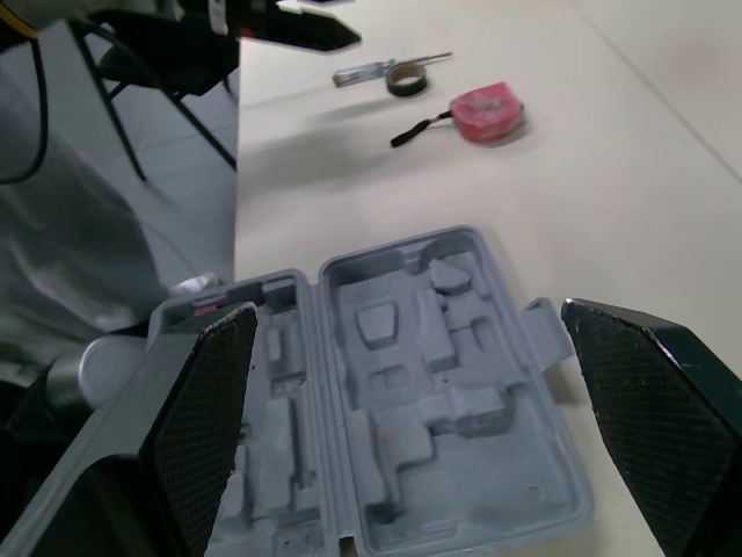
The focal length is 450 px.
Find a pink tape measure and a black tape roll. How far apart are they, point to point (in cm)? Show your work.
Pink tape measure: at (488, 113), depth ≈ 39.9 cm
Black tape roll: at (406, 78), depth ≈ 48.7 cm
Offset across the image ≈ 9.6 cm
Depth offset = 48.7 − 39.9 = 8.8 cm
Straight-line distance = √(offset across the image² + depth offset²) = √(9.6² + 8.8²) = 13.0 cm
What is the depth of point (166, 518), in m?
0.060
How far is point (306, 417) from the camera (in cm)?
27.4
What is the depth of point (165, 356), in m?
0.069
